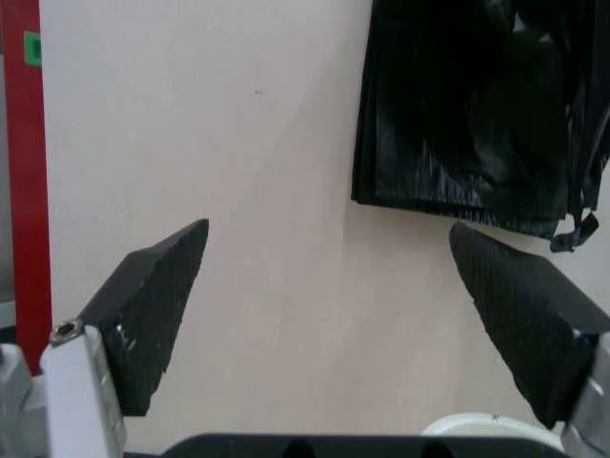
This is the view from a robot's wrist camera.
Q1. Which of the surface at (208,98) and the surface at (376,394) is the camera farther from?
A1. surface at (376,394)

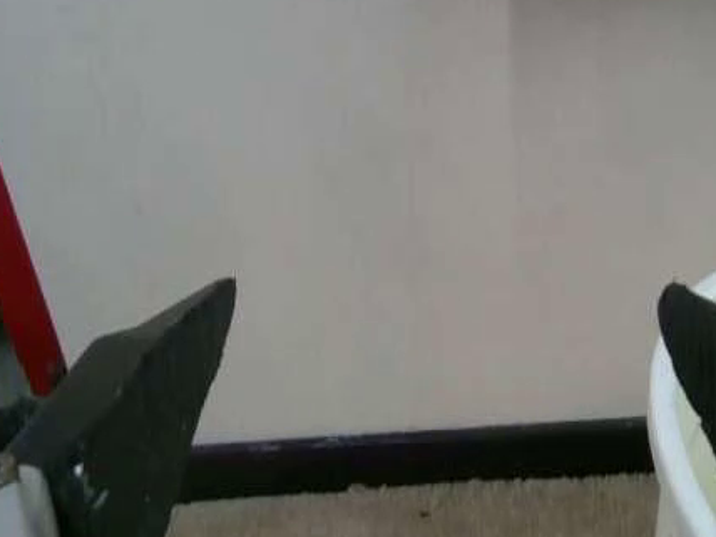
Q2. Which of the surface at (104,74) and the surface at (397,452) is the camera farther from?
A2. surface at (397,452)

